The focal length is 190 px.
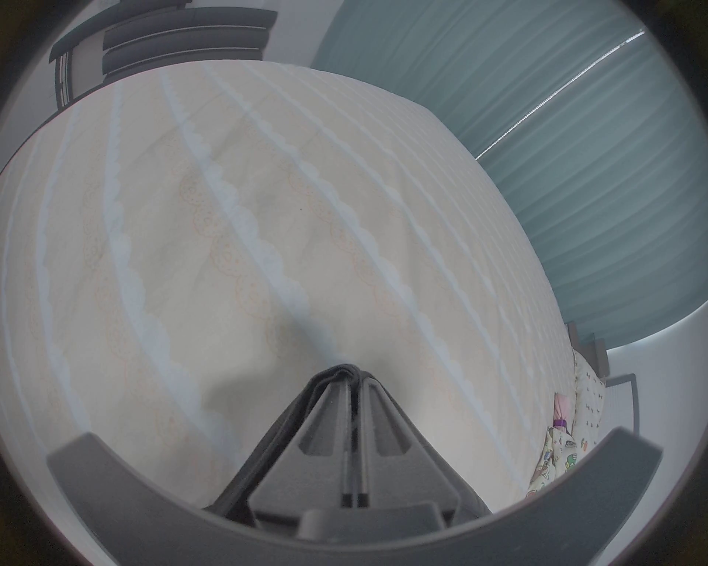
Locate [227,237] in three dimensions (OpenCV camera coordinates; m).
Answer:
(-0.077, -0.028, 0.103)

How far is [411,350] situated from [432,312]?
45 millimetres

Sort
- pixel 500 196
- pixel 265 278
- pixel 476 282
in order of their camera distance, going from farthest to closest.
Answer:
pixel 500 196 → pixel 476 282 → pixel 265 278

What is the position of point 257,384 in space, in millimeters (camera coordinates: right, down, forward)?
(-49, 53, 86)

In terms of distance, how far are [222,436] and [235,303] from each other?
71 mm

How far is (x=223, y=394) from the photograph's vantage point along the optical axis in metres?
0.076

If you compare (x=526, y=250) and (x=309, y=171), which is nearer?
(x=309, y=171)

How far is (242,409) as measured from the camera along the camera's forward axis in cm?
7.8

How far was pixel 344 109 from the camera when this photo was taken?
248mm

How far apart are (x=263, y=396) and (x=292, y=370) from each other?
0.021m

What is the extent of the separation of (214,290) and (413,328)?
0.141 meters

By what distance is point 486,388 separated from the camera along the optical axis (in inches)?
6.71

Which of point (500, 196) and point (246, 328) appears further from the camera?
point (500, 196)

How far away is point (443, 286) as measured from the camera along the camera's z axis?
0.186 m

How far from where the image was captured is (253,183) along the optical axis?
124mm

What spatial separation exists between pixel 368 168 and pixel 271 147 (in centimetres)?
10.8

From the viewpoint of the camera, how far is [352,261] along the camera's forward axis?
0.141m

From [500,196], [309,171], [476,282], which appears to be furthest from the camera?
[500,196]

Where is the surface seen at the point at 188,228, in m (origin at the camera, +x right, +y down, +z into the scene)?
(-0.100, -0.033, 0.092)

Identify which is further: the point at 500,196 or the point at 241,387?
the point at 500,196

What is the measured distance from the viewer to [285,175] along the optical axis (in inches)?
5.50

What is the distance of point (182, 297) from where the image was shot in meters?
0.081

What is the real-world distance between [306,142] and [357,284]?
0.159 meters
